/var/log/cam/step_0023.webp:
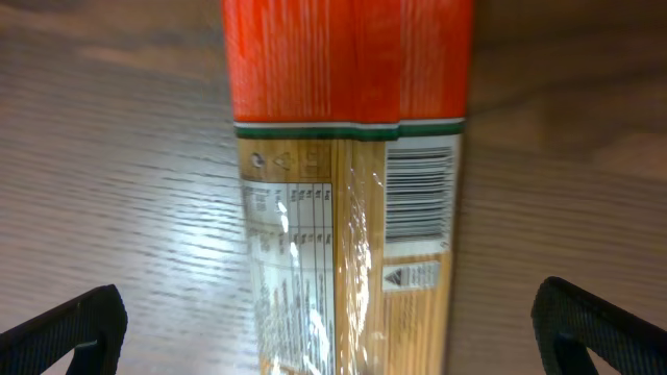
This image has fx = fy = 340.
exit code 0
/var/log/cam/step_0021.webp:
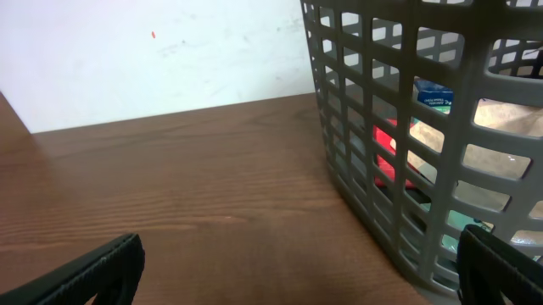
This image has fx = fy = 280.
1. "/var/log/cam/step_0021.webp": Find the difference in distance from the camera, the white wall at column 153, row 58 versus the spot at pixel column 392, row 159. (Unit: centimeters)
36.5 cm
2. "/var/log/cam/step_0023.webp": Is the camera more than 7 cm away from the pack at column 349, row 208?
yep
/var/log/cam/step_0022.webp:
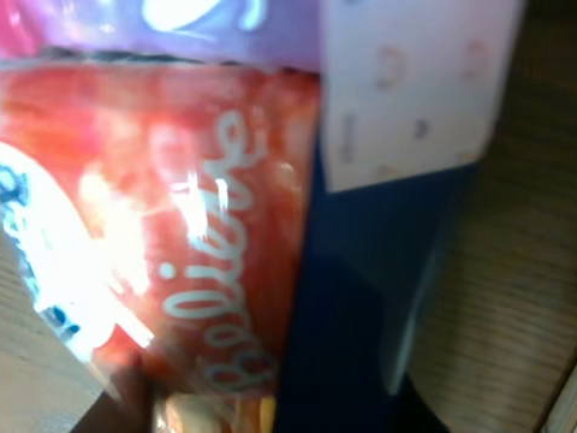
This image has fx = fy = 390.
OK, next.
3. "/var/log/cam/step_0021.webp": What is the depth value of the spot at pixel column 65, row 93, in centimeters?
58.2 cm
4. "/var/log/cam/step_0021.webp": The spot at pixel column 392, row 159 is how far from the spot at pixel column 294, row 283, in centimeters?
14.9 cm
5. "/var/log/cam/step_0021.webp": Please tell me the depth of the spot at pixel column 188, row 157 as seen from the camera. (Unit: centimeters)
45.9 cm
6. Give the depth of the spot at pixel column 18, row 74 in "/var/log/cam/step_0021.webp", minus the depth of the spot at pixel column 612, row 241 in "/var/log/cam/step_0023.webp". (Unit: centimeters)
40.9 cm
